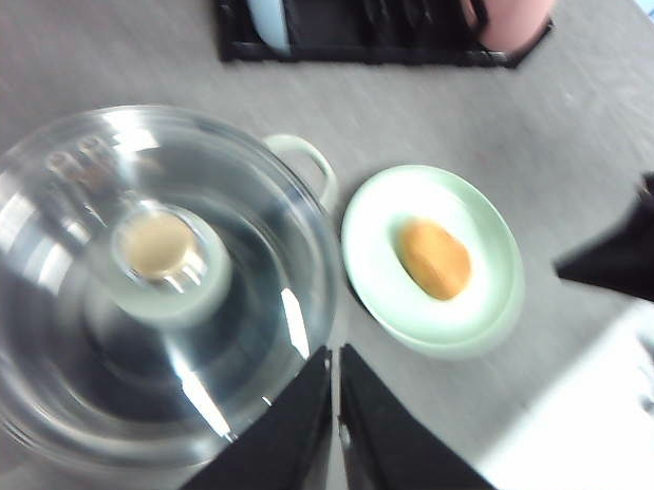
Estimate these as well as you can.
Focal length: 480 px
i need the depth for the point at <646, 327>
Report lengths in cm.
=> approximately 57.8 centimeters
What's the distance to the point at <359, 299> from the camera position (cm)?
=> approximately 50.5 centimeters
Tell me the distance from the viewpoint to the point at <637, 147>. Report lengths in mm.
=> approximately 685 millimeters
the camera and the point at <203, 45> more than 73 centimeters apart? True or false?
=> false
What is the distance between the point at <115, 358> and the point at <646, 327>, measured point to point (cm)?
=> approximately 58.9 centimeters
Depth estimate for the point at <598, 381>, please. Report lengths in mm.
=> approximately 537 millimeters
